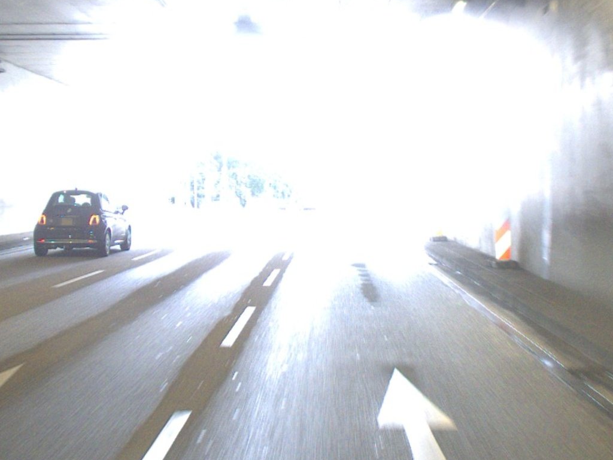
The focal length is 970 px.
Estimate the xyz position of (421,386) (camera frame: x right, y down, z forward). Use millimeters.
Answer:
(891, 1157, 7524)

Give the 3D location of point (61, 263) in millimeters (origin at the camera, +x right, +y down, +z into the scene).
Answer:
(-4973, 652, 19981)

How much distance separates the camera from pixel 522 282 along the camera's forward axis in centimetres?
1394

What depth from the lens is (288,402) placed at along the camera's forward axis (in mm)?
7013

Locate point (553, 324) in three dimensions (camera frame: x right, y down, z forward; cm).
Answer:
(274, 100, 1065)

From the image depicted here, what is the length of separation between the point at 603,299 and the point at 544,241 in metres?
3.89

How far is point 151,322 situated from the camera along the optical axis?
11.2 meters

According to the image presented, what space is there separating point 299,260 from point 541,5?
25.1ft

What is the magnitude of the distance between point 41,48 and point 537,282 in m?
16.5

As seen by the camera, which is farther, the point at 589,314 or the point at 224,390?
the point at 589,314

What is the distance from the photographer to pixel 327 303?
42.3ft

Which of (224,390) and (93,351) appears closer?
(224,390)

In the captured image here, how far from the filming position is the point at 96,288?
1496 cm

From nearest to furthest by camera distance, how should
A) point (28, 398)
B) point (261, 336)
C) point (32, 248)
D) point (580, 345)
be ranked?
point (28, 398), point (580, 345), point (261, 336), point (32, 248)

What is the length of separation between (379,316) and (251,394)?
4.35 m

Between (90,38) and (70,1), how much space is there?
4.73 meters

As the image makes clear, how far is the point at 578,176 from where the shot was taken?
1326 cm

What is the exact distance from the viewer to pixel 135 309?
12530 millimetres

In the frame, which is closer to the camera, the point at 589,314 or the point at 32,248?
the point at 589,314

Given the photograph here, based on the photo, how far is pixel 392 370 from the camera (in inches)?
322

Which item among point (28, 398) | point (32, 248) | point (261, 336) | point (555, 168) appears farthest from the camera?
point (32, 248)

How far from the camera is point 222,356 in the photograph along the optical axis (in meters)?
8.98

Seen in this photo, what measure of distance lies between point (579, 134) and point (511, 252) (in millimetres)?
4581
